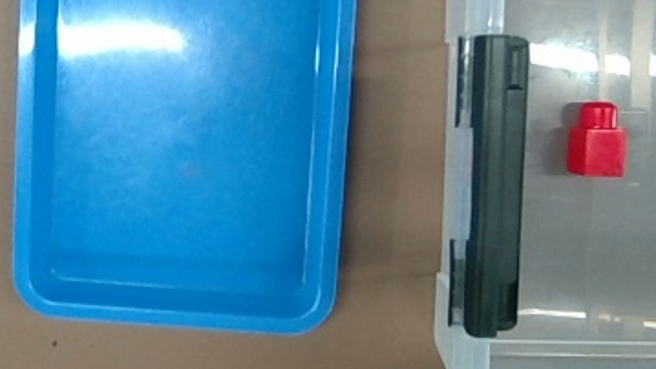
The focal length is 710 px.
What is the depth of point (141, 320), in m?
0.580
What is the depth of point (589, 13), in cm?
56.4
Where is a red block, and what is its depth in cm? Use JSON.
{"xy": [598, 143], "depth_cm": 53.8}
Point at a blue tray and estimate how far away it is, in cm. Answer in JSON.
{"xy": [189, 33], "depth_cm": 58.3}
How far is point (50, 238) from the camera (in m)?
0.600
